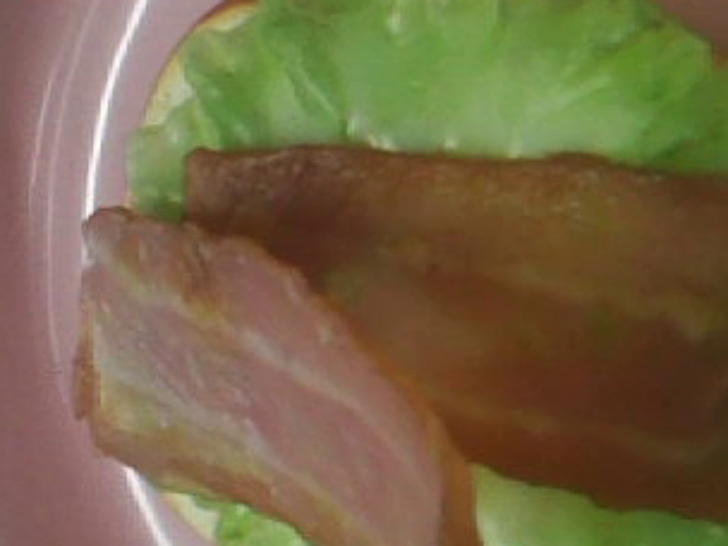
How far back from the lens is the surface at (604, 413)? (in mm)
In this image, the depth of the surface at (604, 413) is roughly 151 mm.
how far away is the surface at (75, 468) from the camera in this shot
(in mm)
The camera sees the surface at (75, 468) at a depth of 230 mm.
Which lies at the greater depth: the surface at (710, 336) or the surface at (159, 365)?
In this photo, of the surface at (710, 336) and the surface at (159, 365), the more distant one is the surface at (159, 365).
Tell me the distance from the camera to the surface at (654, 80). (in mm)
The distance between the camera and the surface at (654, 80) comes out to 150 mm.
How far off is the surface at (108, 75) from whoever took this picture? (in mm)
From where the picture was taken, the surface at (108, 75) is about 218 mm away.
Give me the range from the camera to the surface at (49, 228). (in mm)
The distance between the lens and the surface at (49, 228) is 229 mm.
